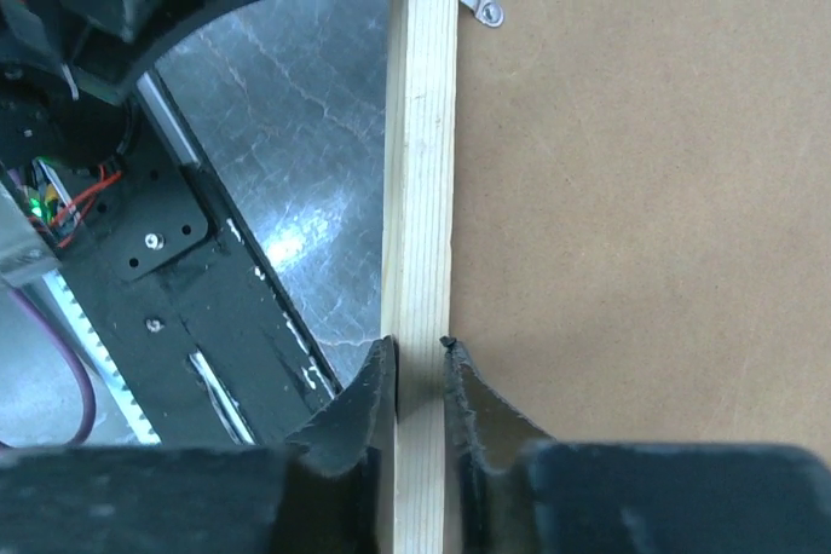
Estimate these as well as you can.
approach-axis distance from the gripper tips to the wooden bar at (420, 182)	4 cm
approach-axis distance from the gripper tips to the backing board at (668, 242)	7 cm
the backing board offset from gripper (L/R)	Right: 10 cm
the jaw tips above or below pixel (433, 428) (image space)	Above
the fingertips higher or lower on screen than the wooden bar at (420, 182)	Lower
